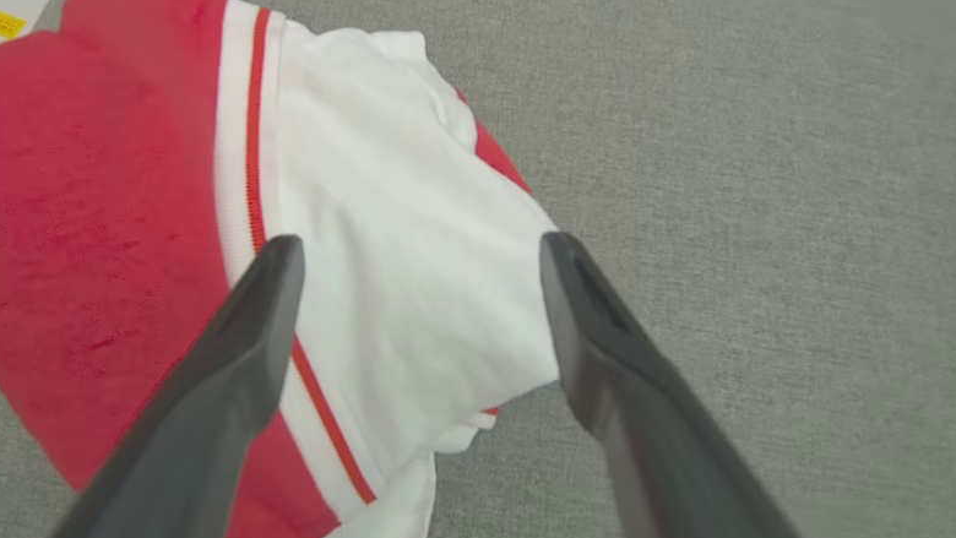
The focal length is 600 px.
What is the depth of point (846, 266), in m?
0.222
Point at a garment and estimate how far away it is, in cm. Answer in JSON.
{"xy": [91, 161], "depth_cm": 13.5}
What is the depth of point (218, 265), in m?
0.150
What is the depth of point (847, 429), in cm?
19.9
